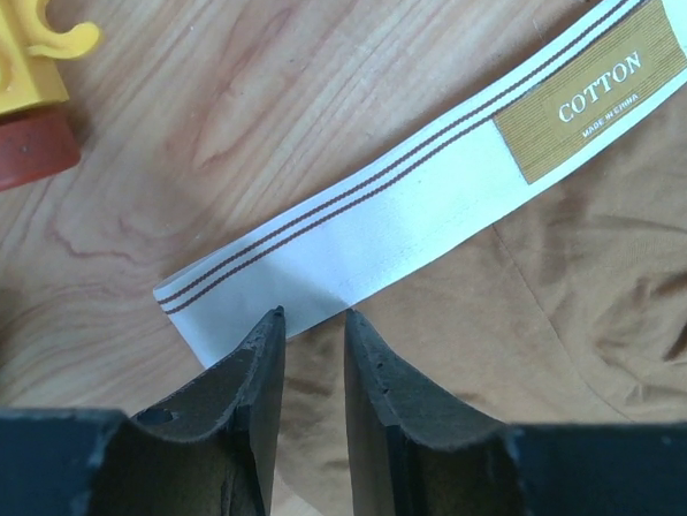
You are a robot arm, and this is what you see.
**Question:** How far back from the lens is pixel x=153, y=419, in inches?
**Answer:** 2.7 inches

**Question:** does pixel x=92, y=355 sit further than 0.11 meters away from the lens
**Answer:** yes

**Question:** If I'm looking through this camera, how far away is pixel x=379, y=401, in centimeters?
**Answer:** 8.2 centimeters

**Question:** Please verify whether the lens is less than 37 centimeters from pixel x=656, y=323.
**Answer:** yes

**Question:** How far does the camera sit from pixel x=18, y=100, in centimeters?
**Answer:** 9.8 centimeters

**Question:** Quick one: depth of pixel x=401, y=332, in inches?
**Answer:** 6.4 inches

